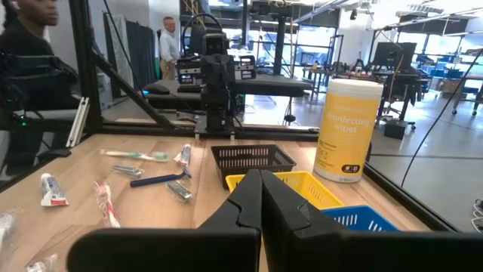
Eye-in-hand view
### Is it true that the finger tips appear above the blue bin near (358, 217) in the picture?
Yes

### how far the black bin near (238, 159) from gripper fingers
437 millimeters

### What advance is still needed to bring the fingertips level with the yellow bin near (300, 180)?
299 millimeters

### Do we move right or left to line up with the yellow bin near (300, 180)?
Right

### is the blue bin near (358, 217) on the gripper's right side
Yes

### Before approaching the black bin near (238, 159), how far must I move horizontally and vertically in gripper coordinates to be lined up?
Left by 13 millimeters / down by 180 millimeters

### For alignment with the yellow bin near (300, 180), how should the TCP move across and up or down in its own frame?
Right by 101 millimeters / down by 177 millimeters

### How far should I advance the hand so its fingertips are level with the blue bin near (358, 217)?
187 millimeters

